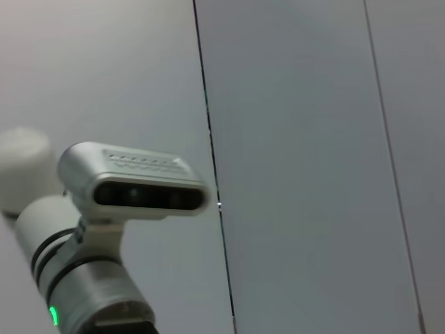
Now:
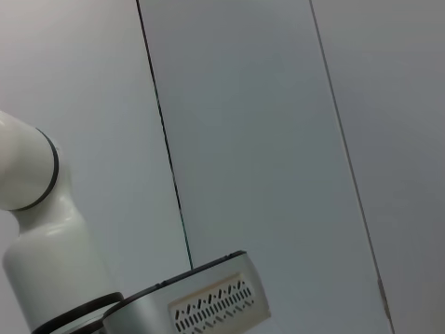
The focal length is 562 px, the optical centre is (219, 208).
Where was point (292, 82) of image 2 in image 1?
[343, 105]
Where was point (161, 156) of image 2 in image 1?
[206, 168]
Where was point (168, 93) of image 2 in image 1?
[217, 107]
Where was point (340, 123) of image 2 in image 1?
[389, 150]
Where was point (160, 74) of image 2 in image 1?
[211, 87]
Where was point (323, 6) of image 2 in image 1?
[380, 32]
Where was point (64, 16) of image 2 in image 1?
[122, 26]
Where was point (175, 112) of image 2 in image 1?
[223, 126]
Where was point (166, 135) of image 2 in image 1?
[212, 148]
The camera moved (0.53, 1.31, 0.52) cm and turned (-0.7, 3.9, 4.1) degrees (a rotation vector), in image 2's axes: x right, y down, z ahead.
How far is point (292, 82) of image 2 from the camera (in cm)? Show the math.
Match in image 1: (343, 105)
Lens distortion: small
Corrected for the turn = (343, 105) rotated by (0.7, -3.9, -4.1) degrees = (296, 92)
Disparity in y = 92 - 82 = 10 px
Pixels from centre = 92 - 208 = -116 px
Depth = (focal length * move down - pixels from centre * move ahead) / disparity = (562 * 1.31 - (-116) * 0.52) / 10 = (736.22 - (-60.32)) / 10 = 796.54 / 10 = 79.7 cm
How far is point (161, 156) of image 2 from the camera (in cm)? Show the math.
Match in image 1: (206, 168)
Lens distortion: small
Corrected for the turn = (206, 168) rotated by (0.7, -3.9, -4.1) degrees = (165, 163)
Disparity in y = 163 - 156 = 7 px, too small to triangulate
Estimated depth ~ 106.2 cm
